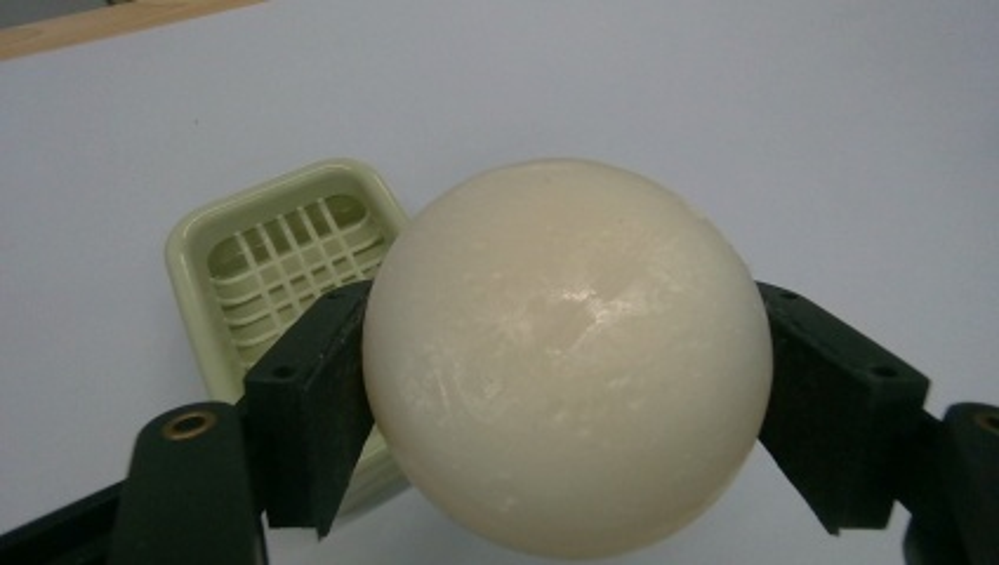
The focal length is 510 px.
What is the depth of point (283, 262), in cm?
20.4
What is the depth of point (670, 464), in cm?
6.7
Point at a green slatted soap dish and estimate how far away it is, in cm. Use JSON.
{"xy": [283, 271], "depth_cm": 20.2}
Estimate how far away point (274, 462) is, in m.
0.068
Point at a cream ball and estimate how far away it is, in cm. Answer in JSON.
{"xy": [566, 354], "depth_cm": 6.9}
